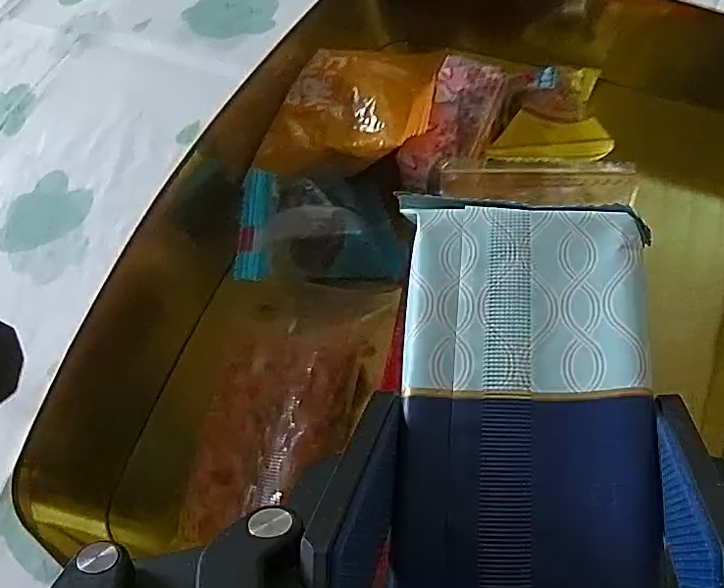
If I'm looking through this camera, how far away is the spot at column 675, row 49 (centimeters)? Answer in a sentence.
The distance between the lens and the spot at column 675, row 49 is 18 cm.
Find the depth of the spot at column 472, row 583. (in centimeters) Answer in a sentence.
From the viewpoint of this photo, the spot at column 472, row 583 is 10 cm away.
What's the 3D distance the spot at column 675, row 49 to the spot at column 631, row 53 (centimeters)? Answer in a sentence.
The real-world distance between the spot at column 675, row 49 and the spot at column 631, row 53 is approximately 2 cm.
Now determine: the spot at column 698, row 572 or the spot at column 634, row 437, which is farther from the camera? Answer in a sentence.
Of the spot at column 698, row 572 and the spot at column 634, row 437, the one farther from the camera is the spot at column 634, row 437.
i need the depth for the spot at column 66, row 332
(in centimeters) Answer in a sentence.
Seen from the camera, the spot at column 66, row 332 lies at a depth of 23 cm.
Compute the norm of the vector from the spot at column 472, row 583 to the spot at column 66, row 332. (in centimeters) Answer in a sentence.
The spot at column 66, row 332 lies at a distance from the spot at column 472, row 583 of about 20 cm.
How far would I have to move to get from the spot at column 159, row 327 to the spot at column 698, row 572 in a straight line (centimeters)? Answer in a sentence.
Between the spot at column 159, row 327 and the spot at column 698, row 572, the distance is 17 cm.
So how far away from us is the spot at column 159, row 327 in this picture (centimeters)? Answer in a sentence.
The spot at column 159, row 327 appears at a camera distance of 19 cm.
